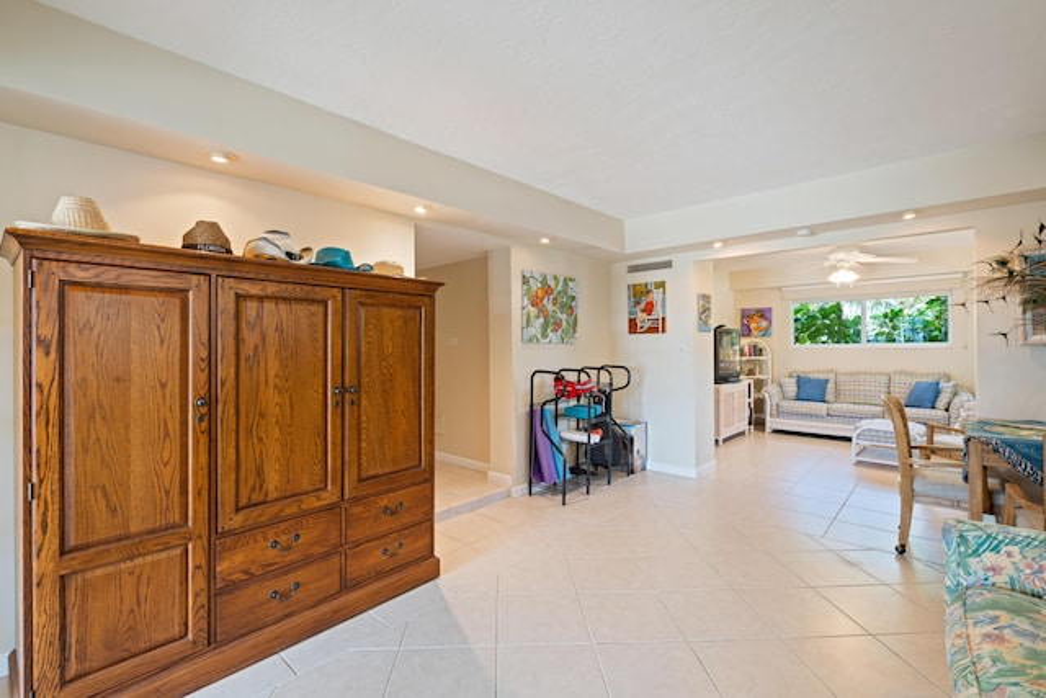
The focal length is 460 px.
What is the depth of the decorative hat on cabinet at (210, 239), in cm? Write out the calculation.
Endpoints: (181, 236), (231, 242)
Physical span: about 20.8 cm
Span in pixels = sqrt((231 - 181)^2 + (242 - 236)^2) = 50 px
Depth = focal length * physical span / span in pixels = 460 * 20.8 / 50 = 191.4 cm
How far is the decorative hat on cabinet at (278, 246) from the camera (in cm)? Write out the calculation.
Endpoints: (245, 243), (314, 252)
Physical span: about 31.5 cm
Span in pixels = sqrt((314 - 245)^2 + (252 - 243)^2) = 70 px
Depth = focal length * physical span / span in pixels = 460 * 31.5 / 70 = 207.0 cm
